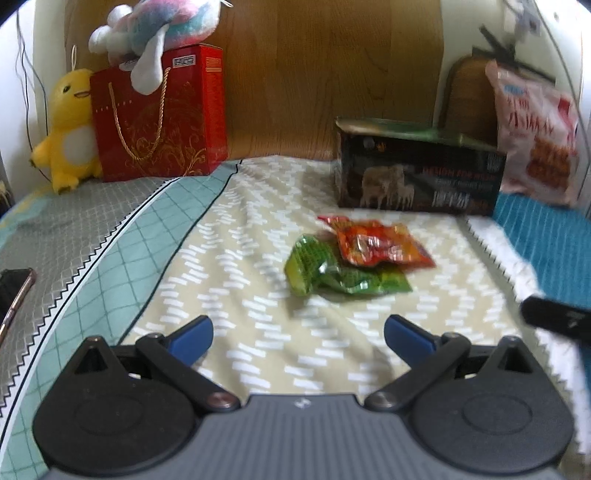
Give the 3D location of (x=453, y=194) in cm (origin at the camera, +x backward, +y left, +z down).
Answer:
(-25.8, -16.2, -6.2)

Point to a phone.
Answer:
(14, 291)

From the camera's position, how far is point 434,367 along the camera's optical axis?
0.228 ft

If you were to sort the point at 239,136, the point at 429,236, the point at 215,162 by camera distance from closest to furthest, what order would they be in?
the point at 429,236, the point at 215,162, the point at 239,136

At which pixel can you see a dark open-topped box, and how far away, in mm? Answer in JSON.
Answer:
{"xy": [421, 177], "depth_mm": 250}

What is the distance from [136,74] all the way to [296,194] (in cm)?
29.9

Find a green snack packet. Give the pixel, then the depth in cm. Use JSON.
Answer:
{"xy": [332, 271], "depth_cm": 17.9}

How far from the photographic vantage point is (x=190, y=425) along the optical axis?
47 mm

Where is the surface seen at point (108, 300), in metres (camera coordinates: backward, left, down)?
(-0.159, 0.140, 0.034)

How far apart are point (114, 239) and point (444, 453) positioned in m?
0.282

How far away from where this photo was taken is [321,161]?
410 mm

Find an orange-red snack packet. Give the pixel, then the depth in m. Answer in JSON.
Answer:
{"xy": [380, 245], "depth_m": 0.196}

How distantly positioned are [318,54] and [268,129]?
158 mm

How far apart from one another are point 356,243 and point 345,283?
0.111ft

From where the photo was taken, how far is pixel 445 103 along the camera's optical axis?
36.4 centimetres

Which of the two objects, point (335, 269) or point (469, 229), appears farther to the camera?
point (469, 229)

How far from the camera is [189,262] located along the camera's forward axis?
0.196 metres

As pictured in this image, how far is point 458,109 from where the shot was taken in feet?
1.180

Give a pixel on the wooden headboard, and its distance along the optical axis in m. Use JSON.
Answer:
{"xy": [314, 74], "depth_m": 0.375}

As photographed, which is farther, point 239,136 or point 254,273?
point 239,136

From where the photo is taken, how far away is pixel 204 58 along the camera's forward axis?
11.57 inches

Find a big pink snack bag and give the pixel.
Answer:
[535, 136]

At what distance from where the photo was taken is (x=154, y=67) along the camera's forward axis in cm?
26.5
